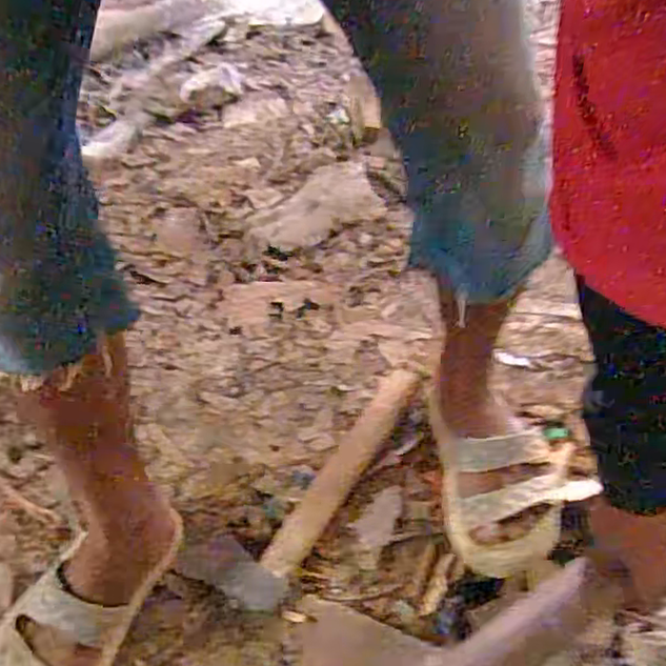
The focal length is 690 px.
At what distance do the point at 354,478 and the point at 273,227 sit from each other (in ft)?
1.67

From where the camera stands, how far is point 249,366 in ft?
3.10

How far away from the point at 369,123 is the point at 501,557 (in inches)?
36.88

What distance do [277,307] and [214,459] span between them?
0.926ft

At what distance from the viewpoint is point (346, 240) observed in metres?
1.14

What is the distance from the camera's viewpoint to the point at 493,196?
906mm

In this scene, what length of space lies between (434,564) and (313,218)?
0.65 m

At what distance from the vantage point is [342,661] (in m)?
0.65

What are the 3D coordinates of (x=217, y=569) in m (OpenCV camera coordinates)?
(-0.122, 0.250, 0.725)

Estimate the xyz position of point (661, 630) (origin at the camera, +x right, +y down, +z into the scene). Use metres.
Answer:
(0.344, 0.312, 0.712)

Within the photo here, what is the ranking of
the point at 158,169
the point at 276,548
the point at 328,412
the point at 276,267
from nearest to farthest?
the point at 276,548, the point at 328,412, the point at 276,267, the point at 158,169

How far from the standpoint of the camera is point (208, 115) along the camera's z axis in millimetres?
1484

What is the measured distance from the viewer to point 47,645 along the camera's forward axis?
2.204 ft

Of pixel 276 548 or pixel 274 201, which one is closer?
pixel 276 548

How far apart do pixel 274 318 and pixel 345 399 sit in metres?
0.21

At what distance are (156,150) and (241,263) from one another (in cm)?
45.0

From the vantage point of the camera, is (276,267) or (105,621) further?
(276,267)

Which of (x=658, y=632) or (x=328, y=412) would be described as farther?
(x=328, y=412)

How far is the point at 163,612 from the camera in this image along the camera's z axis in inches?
27.48

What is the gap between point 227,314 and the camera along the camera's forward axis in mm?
1024

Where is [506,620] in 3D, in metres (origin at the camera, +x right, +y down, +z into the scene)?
(0.175, 0.290, 0.688)

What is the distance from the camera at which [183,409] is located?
0.89 meters

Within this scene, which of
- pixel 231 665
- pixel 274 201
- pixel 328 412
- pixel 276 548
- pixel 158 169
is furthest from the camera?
pixel 158 169
